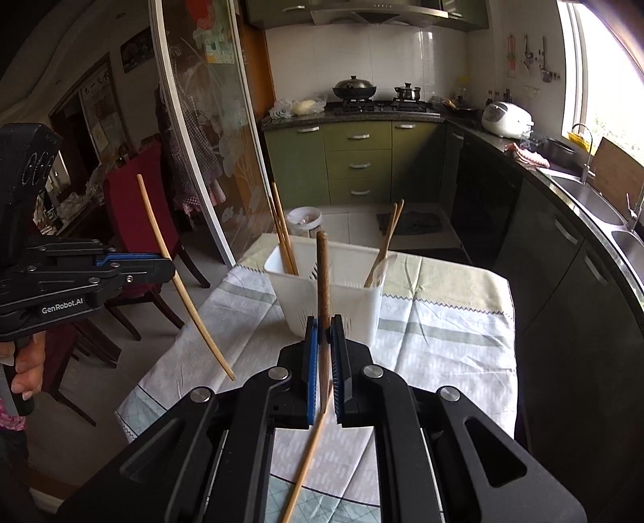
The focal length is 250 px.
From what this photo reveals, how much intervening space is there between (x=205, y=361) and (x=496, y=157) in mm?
1320

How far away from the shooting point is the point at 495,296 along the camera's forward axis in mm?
394

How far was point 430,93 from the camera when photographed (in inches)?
62.83

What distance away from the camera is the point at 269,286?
19.44 inches

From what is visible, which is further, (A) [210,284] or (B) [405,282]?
(A) [210,284]

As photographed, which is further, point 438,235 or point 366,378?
point 438,235

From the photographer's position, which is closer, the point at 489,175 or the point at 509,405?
the point at 509,405

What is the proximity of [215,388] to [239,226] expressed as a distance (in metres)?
1.027

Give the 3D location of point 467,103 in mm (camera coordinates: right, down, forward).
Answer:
(1139, -1252, 1355)

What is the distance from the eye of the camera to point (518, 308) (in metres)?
0.818

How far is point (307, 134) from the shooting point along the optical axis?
1.503m

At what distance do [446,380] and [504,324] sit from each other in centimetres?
16.3

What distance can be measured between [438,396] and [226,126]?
4.403 feet

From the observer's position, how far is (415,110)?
1.437 m

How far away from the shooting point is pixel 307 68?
1566 mm

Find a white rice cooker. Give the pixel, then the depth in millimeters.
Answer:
(506,118), 879 millimeters

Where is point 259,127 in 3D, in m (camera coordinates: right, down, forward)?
(-0.419, -0.953, 1.483)

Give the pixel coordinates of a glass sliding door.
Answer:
[209, 133]

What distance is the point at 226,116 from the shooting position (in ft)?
3.446
